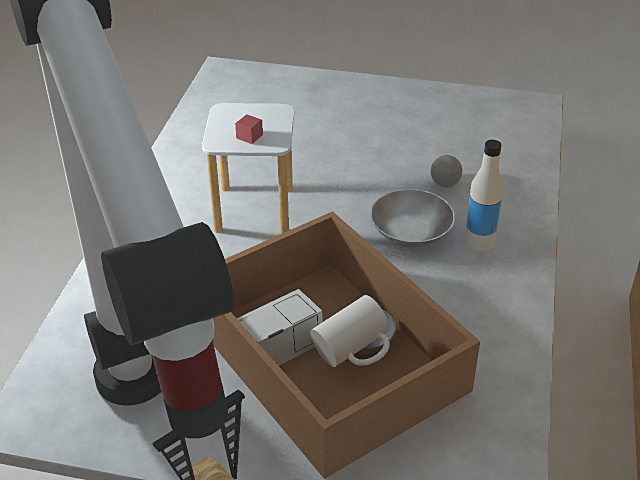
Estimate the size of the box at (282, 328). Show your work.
True size ≈ 12.3 cm
Opposite edges: (258, 341), (321, 310)
Apparent size = sqrt((321 - 258)^2 + (341 - 310)^2) = 70 px
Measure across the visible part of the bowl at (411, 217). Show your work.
True size ≈ 16.3 cm
Opposite edges: (371, 217), (454, 217)
Apparent size = 454 - 371 = 83 px
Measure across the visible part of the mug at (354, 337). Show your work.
True size ≈ 12.3 cm
Opposite edges: (323, 358), (386, 317)
Apparent size = sqrt((386 - 323)^2 + (358 - 317)^2) = 75 px
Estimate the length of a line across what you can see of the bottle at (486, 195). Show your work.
True size ≈ 5.9 cm
Opposite edges: (470, 193), (501, 197)
Apparent size = sqrt((501 - 470)^2 + (197 - 193)^2) = 31 px
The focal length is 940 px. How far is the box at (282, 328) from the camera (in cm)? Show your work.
Depth = focal length * true size / apparent size = 940 * 12.3 / 70 = 165.2 cm
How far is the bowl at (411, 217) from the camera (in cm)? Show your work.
Depth = focal length * true size / apparent size = 940 * 16.3 / 83 = 184.6 cm
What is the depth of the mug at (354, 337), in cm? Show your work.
Depth = focal length * true size / apparent size = 940 * 12.3 / 75 = 154.2 cm
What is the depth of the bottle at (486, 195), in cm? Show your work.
Depth = focal length * true size / apparent size = 940 * 5.9 / 31 = 178.9 cm
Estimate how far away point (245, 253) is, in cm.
163.3
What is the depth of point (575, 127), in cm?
326.5
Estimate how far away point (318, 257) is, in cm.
175.2
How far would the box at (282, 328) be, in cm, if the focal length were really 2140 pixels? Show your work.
Depth = focal length * true size / apparent size = 2140 * 12.3 / 70 = 376.0 cm
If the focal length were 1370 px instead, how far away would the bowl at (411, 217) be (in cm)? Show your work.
Depth = focal length * true size / apparent size = 1370 * 16.3 / 83 = 269.0 cm
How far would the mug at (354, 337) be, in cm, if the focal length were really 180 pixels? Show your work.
Depth = focal length * true size / apparent size = 180 * 12.3 / 75 = 29.5 cm
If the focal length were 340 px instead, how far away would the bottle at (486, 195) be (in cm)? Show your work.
Depth = focal length * true size / apparent size = 340 * 5.9 / 31 = 64.7 cm
